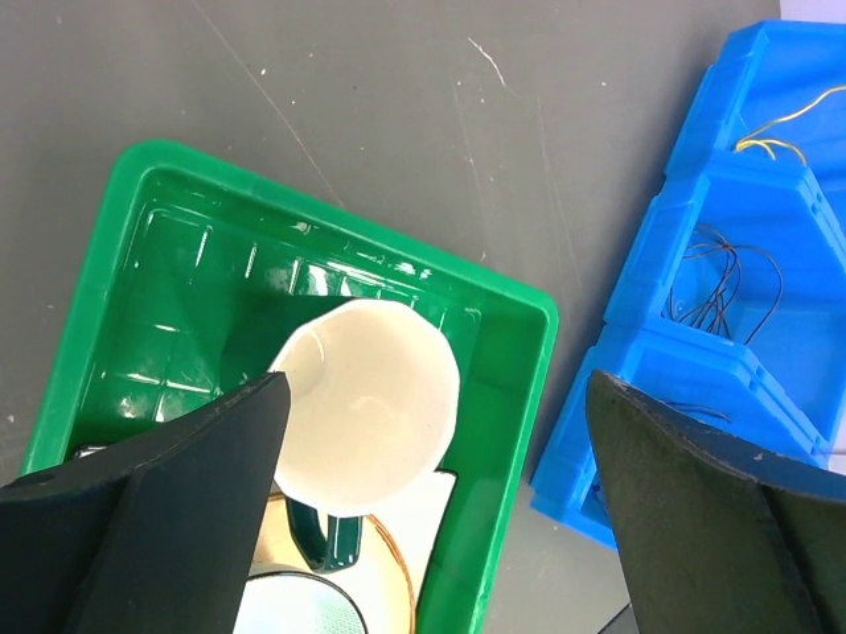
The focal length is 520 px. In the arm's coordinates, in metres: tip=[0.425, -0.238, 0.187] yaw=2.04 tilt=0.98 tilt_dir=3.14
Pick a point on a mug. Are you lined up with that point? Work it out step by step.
Mug: pixel (372, 370)
Going straight down, the gripper lands at: (356, 365)
Error right in the picture ≈ 0.007 m
Error up in the picture ≈ -0.002 m
Picture right, in the arm's axes = (cos(yaw), sin(yaw)) = (cos(2.04), sin(2.04)) = (-0.452, 0.892)
Picture up, in the arm's axes = (-sin(yaw), cos(yaw)) = (-0.892, -0.452)
Move = error right * picture right + error up * picture up = 0.007 * (-0.452, 0.892) + (-0.002) * (-0.892, -0.452) = (-0.001, 0.007) m
Target = tip + move = (0.425, -0.238) + (-0.001, 0.007) = (0.424, -0.231) m
Distance to move = sqrt((-0.001)^2 + 0.007^2) = 0.007 m
Lined up (within 0.02 m)? 0.007 < 0.02, so yes
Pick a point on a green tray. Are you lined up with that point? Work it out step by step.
Green tray: pixel (198, 241)
Going straight down, the gripper lands at: (356, 365)
Error right in the picture ≈ -0.037 m
Error up in the picture ≈ 0.055 m
Picture right, in the arm's axes = (cos(yaw), sin(yaw)) = (cos(2.04), sin(2.04)) = (-0.452, 0.892)
Picture up, in the arm's axes = (-sin(yaw), cos(yaw)) = (-0.892, -0.452)
Move = error right * picture right + error up * picture up = -0.037 * (-0.452, 0.892) + 0.055 * (-0.892, -0.452) = (-0.032, -0.058) m
Target = tip + move = (0.425, -0.238) + (-0.032, -0.058) = (0.393, -0.296) m
Distance to move = sqrt((-0.032)^2 + (-0.058)^2) = 0.066 m
Lined up (within 0.02 m)? 0.066 >= 0.02, so no
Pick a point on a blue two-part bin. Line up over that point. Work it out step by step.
Blue two-part bin: pixel (776, 386)
Going straight down, the gripper lands at: (356, 365)
Error right in the picture ≈ 0.343 m
Error up in the picture ≈ -0.043 m
Picture right, in the arm's axes = (cos(yaw), sin(yaw)) = (cos(2.04), sin(2.04)) = (-0.452, 0.892)
Picture up, in the arm's axes = (-sin(yaw), cos(yaw)) = (-0.892, -0.452)
Move = error right * picture right + error up * picture up = 0.343 * (-0.452, 0.892) + (-0.043) * (-0.892, -0.452) = (-0.117, 0.325) m
Target = tip + move = (0.425, -0.238) + (-0.117, 0.325) = (0.308, 0.087) m
Distance to move = sqrt((-0.117)^2 + 0.325^2) = 0.345 m
Lined up before the move (within 0.02 m)? 0.345 >= 0.02, so no
